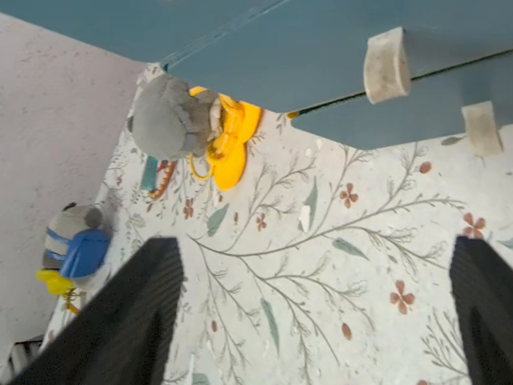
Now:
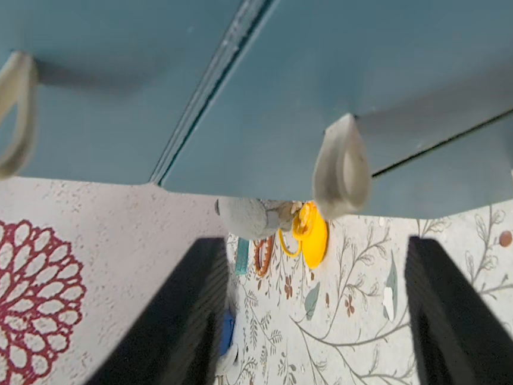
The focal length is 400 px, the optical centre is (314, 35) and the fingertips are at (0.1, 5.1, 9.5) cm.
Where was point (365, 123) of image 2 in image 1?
[407, 41]
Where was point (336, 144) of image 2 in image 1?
[387, 47]
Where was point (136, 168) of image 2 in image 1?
[162, 45]
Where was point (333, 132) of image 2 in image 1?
[382, 39]
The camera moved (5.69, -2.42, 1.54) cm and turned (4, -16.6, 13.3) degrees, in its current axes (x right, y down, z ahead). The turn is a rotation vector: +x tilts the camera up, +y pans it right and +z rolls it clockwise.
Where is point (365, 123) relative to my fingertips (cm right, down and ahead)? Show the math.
In image 1: (407, 41)
Lens distortion: small
With the camera's turn undone = (407, 41) rotated by (-4, 16.6, -13.3) degrees = (543, 33)
Disparity in x = 543 - 365 = 178 px
Pixels from centre = 543 - 314 = 229 px
Depth = (focal length · move right - pixels from centre · move ahead) / disparity = (400 · 5.69 - 229 · 1.54) / 178 = (2276 - 352.66) / 178 = 1923.34 / 178 = 10.8 cm
Right of the camera ≈ 1.4 cm
Down from the camera ≈ 2.2 cm
Offset = (right, down, depth) - fingertips = (1.4, 2.2, 10.8) - (0.1, 5.1, 9.5) = (1.3, -2.9, 1.3) cm
If I closed now, would that point be between the fingertips? no
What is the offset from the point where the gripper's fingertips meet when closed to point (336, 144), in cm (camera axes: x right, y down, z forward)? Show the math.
In image 1: (387, 47)
Lens distortion: small
With the camera's turn undone = (387, 47) rotated by (-4, 16.6, -13.3) degrees = (521, 44)
Disparity in x = 521 - 336 = 185 px
Pixels from centre = 521 - 314 = 207 px
Depth = (focal length · move right - pixels from centre · move ahead) / disparity = (400 · 5.69 - 207 · 1.54) / 185 = (2276 - 318.78) / 185 = 1957.22 / 185 = 10.6 cm
Right of the camera ≈ 0.6 cm
Down from the camera ≈ 2.7 cm
Offset = (right, down, depth) - fingertips = (0.6, 2.7, 10.6) - (0.1, 5.1, 9.5) = (0.5, -2.4, 1.1) cm
If I closed now, would that point be between the fingertips? no
